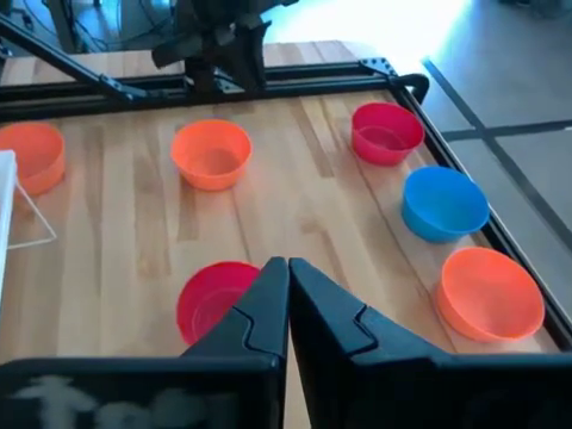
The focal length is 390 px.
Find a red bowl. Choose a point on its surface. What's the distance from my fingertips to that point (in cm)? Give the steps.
Where the fingertips would meet: pixel (297, 279), depth ≈ 10.9 cm
Red bowl: pixel (219, 297), depth ≈ 47.8 cm
Forward = object depth - fingertip depth = 47.8 - 10.9 = 36.9 cm
Right of the fingertips ≈ -5.9 cm
Down from the fingertips ≈ 8.5 cm
Straight-line distance = √(forward² + right² + down²) = √(36.9² + (-5.9)² + 8.5²) = 38.3 cm
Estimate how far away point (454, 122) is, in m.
2.143
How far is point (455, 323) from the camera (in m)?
0.464
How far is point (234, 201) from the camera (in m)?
0.573
